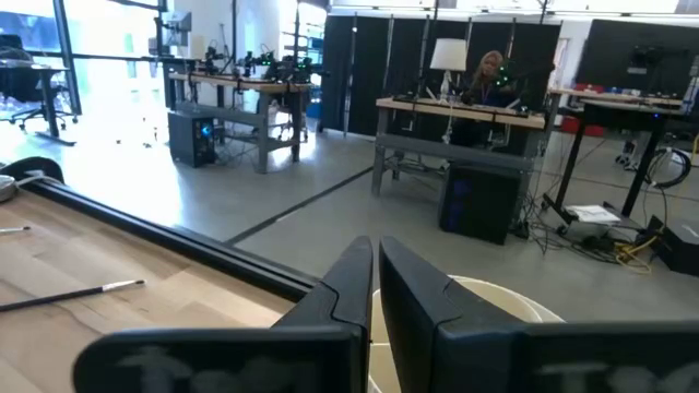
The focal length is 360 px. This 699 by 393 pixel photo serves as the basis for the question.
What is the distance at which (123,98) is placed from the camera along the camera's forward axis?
14.893 ft

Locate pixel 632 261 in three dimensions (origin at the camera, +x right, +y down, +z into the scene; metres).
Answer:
(1.890, 0.457, 2.325)

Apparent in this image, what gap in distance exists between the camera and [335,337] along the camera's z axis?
0.03 metres

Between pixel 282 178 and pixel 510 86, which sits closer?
pixel 510 86

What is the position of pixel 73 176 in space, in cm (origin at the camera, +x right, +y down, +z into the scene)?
(-225.6, -13.4, 289.6)

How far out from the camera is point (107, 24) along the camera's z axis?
425.7cm

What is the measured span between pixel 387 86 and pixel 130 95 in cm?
332.5

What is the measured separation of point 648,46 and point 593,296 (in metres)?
1.73

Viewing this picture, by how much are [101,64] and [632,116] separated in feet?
17.69

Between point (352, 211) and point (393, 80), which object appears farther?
point (393, 80)

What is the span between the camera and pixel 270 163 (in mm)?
3707

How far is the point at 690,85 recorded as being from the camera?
2.25 metres

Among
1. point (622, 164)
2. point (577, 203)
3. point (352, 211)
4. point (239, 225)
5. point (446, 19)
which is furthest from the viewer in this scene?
point (622, 164)

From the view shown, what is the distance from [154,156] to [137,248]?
359.4 centimetres

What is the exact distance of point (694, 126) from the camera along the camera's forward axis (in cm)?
224.1

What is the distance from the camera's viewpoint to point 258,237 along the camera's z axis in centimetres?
223.1

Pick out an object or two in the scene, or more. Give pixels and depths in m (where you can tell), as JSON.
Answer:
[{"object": "person", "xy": [487, 74], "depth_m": 2.850}, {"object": "cup", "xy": [493, 297]}]

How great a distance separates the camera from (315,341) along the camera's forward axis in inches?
1.39
